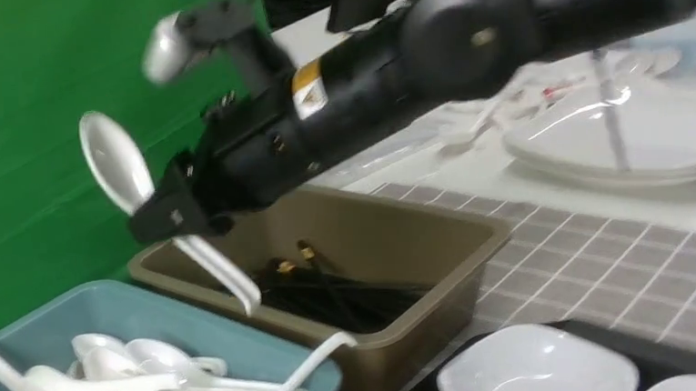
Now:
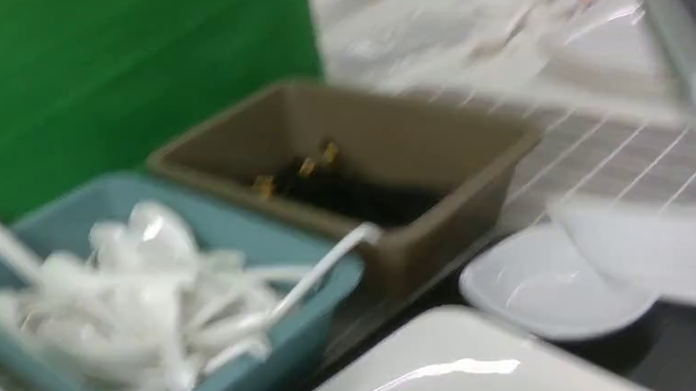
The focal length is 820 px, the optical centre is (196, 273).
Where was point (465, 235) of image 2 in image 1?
[440, 337]
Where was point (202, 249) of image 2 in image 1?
[184, 357]
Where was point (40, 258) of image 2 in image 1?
[22, 369]
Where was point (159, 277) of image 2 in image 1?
[143, 387]
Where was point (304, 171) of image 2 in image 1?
[281, 275]
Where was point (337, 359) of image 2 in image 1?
out of view
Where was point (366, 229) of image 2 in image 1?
[343, 334]
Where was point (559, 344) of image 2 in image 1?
out of view
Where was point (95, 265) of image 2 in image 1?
[78, 375]
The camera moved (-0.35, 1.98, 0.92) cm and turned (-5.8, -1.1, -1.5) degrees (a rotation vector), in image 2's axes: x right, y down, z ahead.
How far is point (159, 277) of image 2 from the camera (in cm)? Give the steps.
In image 1: (143, 387)
Lens distortion: small
Without the rotation = (143, 387) rotated by (5.8, 1.1, 1.5) degrees = (157, 302)
Parallax in y = 302 - 277 = 25 px
Pixels from centre = 302 - 273 = 29 px
Depth = (focal length · move down - pixels from centre · move ahead) / parallax = (820 · 1.98 - 29 · 0.92) / 25 = (1623.6 - 26.68) / 25 = 1596.92 / 25 = 63.9 cm
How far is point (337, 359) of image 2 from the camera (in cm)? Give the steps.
In image 1: out of view, so can't triangulate
Estimated depth ≈ 61.2 cm
